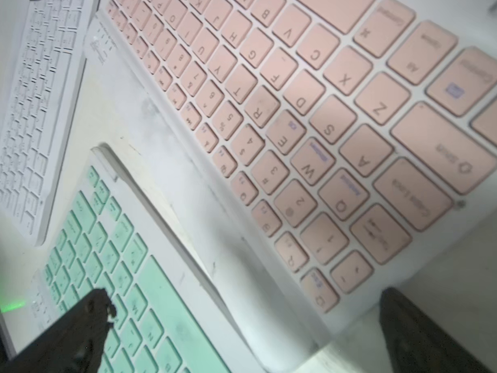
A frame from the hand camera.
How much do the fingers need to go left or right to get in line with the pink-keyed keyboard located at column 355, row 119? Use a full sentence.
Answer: The arm's lateral step to align the jaws with the pink-keyed keyboard located at column 355, row 119 is 44 millimeters right.
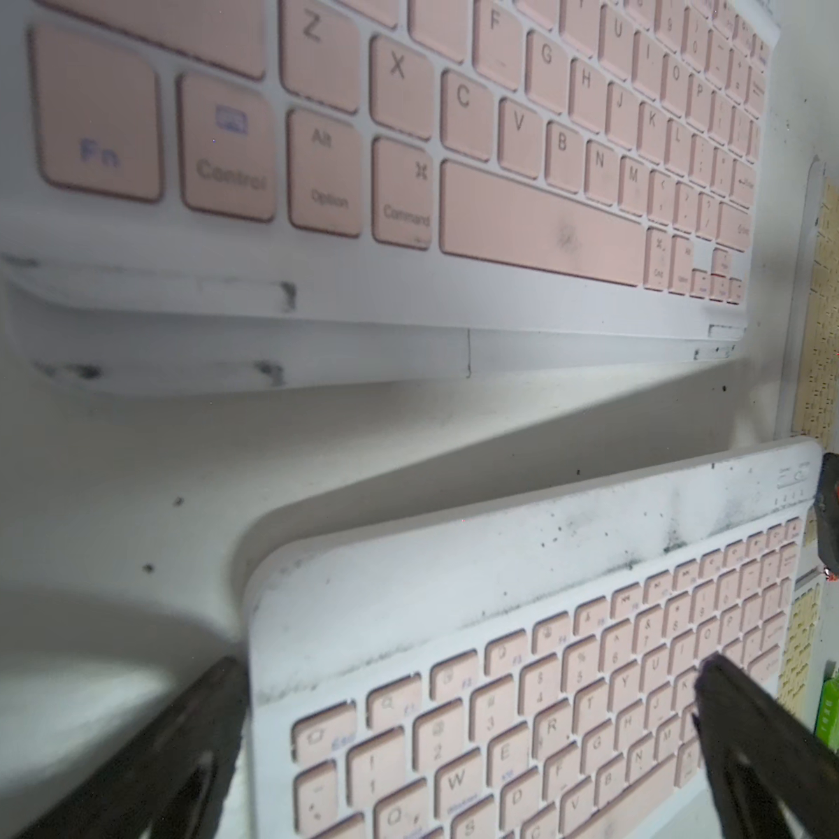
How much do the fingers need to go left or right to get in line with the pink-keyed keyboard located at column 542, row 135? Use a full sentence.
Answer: The arm's lateral step to align the jaws with the pink-keyed keyboard located at column 542, row 135 is 18 millimeters right.
